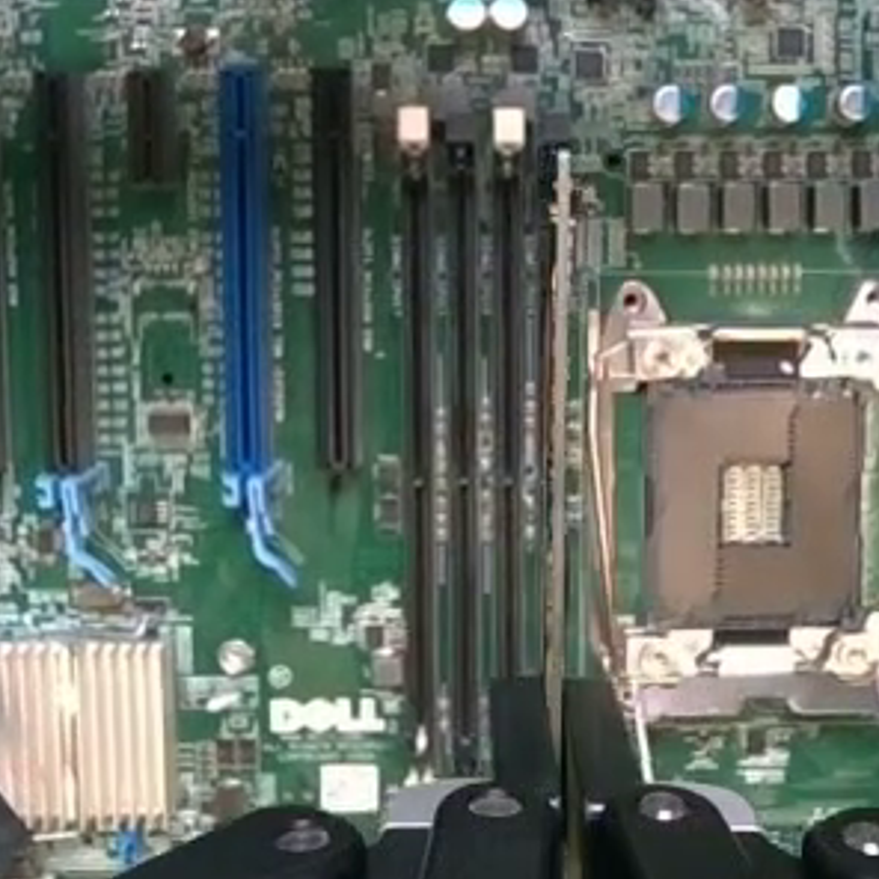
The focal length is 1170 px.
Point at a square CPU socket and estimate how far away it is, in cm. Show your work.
Position in the image: (755, 467)
Endpoints: (754, 387), (754, 628)
Size in pixels = 628 - 387 = 241 px
Physical size ≈ 5.7 cm
Depth = focal length × physical size / size in pixels = 1170 × 5.7 / 241 = 27.7 cm
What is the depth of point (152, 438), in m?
0.272
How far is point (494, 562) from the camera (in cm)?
27.3
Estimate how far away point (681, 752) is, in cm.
28.0
